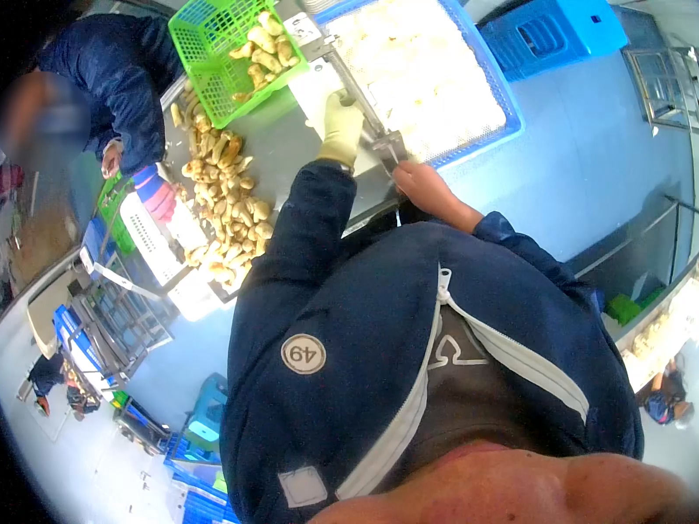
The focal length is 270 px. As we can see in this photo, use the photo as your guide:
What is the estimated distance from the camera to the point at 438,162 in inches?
27.91

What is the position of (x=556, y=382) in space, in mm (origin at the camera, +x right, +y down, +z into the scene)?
(113, 69, 106)

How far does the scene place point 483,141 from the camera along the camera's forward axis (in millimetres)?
654

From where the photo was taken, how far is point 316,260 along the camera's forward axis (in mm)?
335

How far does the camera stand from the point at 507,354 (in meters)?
0.127

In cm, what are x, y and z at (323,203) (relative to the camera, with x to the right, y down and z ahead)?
(-3.6, -7.6, 35.0)

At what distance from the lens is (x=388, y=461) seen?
0.114m

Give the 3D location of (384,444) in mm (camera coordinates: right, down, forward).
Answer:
(15, 98, 119)

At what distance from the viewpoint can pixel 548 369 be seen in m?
0.110

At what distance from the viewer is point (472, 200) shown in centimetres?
128.3

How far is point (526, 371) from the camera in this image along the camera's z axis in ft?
0.377

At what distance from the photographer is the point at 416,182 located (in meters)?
0.391

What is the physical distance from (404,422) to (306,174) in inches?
13.34
